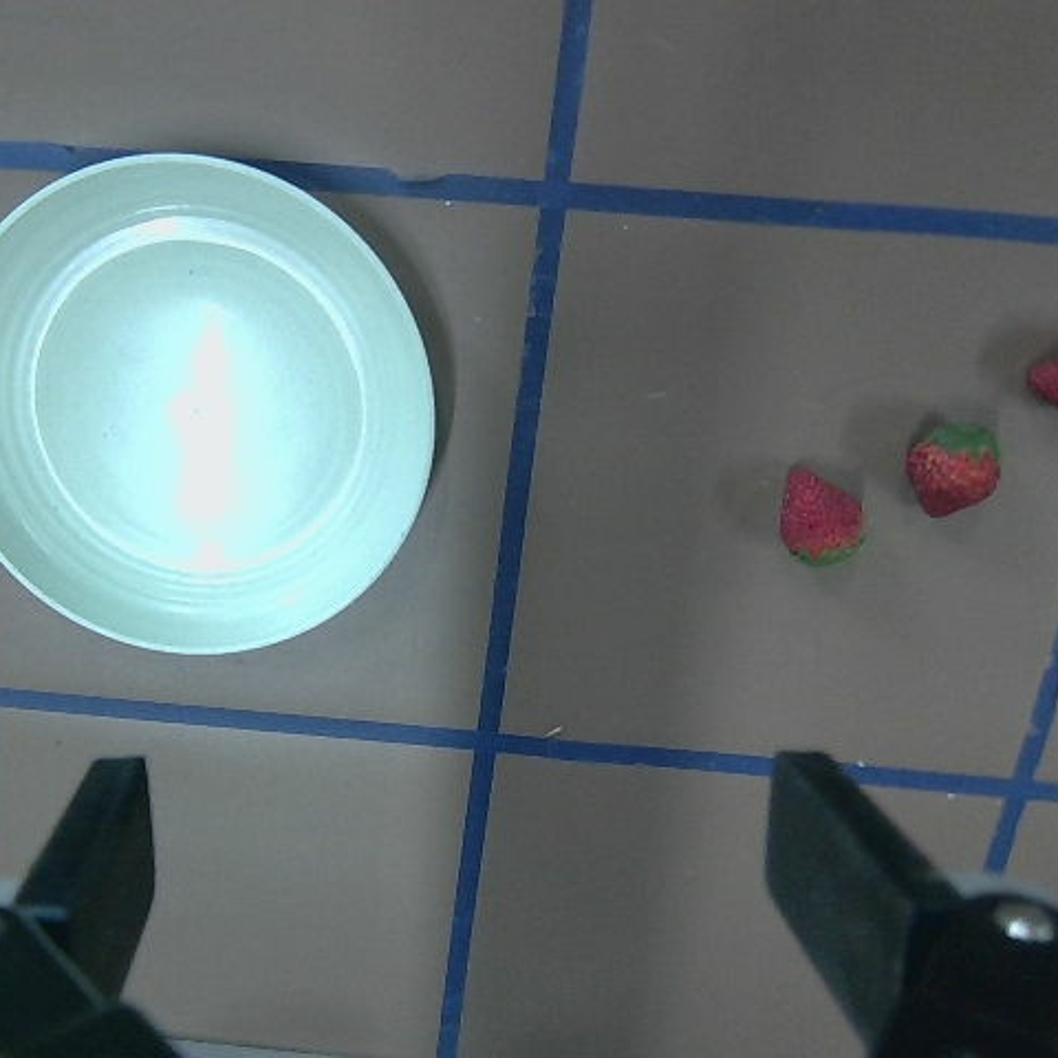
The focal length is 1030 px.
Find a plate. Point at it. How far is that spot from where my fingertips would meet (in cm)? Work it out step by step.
Where the fingertips would meet: pixel (457, 775), depth ≈ 15.9 cm
Plate: pixel (186, 395), depth ≈ 41.8 cm
Forward = object depth - fingertip depth = 41.8 - 15.9 = 25.9 cm
Right of the fingertips ≈ -9.1 cm
Down from the fingertips ≈ -9.1 cm
Straight-line distance = √(forward² + right² + down²) = √(25.9² + (-9.1)² + (-9.1)²) = 28.9 cm
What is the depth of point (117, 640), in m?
0.461
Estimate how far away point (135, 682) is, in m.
0.466
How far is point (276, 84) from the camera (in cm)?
38.6
